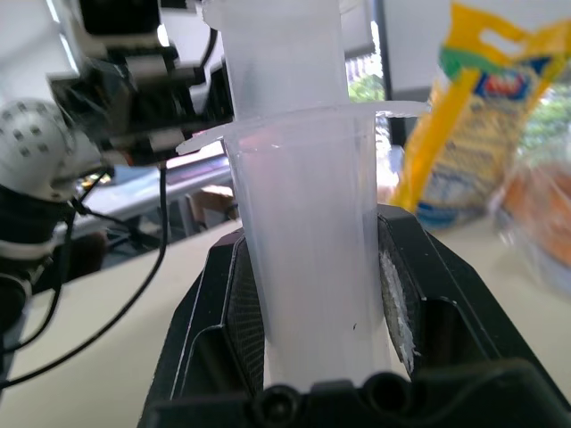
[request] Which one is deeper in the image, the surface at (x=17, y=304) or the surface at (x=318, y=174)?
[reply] The more distant is the surface at (x=17, y=304).
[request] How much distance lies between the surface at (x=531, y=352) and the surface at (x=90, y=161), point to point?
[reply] My estimate is 28.8 cm.
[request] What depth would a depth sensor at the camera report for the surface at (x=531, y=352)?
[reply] I'd estimate 6.1 cm.
